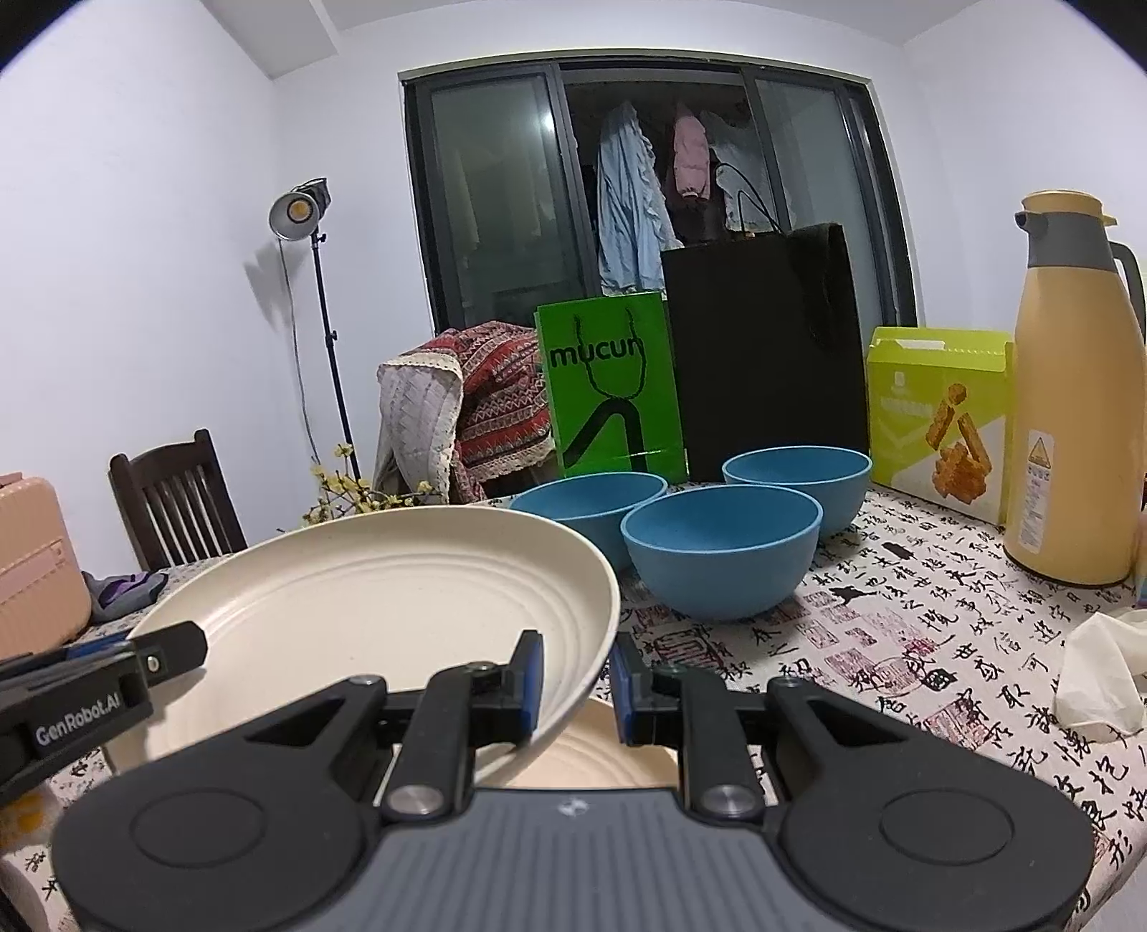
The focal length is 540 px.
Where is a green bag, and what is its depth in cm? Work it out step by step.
Location: (610, 388)
Endpoints: (549, 401), (675, 384)
Apparent size = √((675 - 549)² + (401 - 384)²) = 127 px
Real size ≈ 17.7 cm
Depth = focal length × real size / apparent size = 540 × 17.7 / 127 = 75.3 cm
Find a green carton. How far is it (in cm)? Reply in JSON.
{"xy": [933, 424], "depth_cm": 49.3}
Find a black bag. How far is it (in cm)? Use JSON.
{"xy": [768, 352], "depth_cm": 64.4}
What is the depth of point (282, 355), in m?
1.818
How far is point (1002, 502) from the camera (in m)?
0.417
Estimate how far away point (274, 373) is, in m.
1.751
